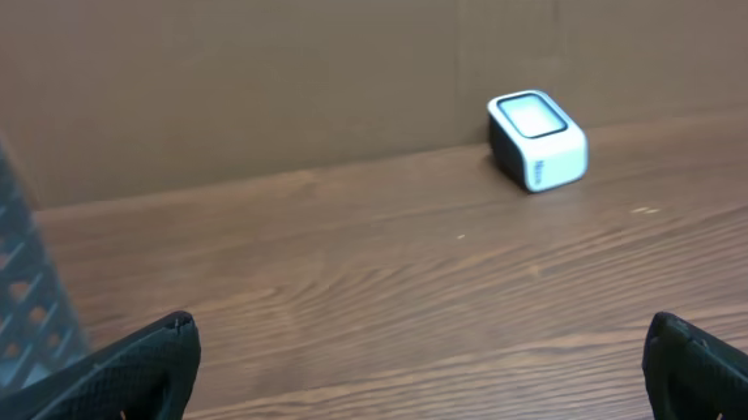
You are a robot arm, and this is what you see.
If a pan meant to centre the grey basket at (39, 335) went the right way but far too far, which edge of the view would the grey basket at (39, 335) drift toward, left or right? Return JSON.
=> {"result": "right"}
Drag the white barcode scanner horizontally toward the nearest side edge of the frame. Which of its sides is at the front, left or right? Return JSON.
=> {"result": "right"}
